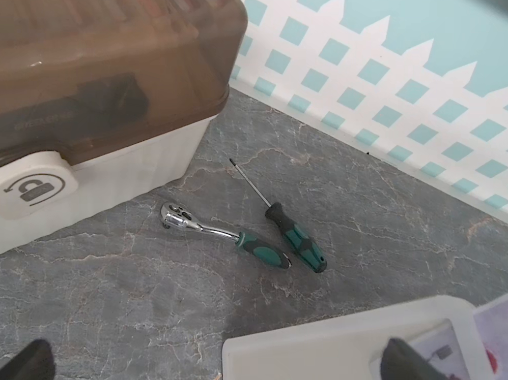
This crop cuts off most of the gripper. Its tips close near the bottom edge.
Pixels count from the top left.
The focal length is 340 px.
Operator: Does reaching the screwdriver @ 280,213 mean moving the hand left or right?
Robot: right
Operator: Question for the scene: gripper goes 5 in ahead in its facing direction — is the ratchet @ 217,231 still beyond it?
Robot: yes
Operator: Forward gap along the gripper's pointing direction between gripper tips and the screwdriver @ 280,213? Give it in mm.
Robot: about 269 mm
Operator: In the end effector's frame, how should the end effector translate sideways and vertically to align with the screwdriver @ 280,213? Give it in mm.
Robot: 79 mm to the right and 137 mm down
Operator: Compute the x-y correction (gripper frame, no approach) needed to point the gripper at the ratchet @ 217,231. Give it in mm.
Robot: 5 mm to the right and 139 mm down
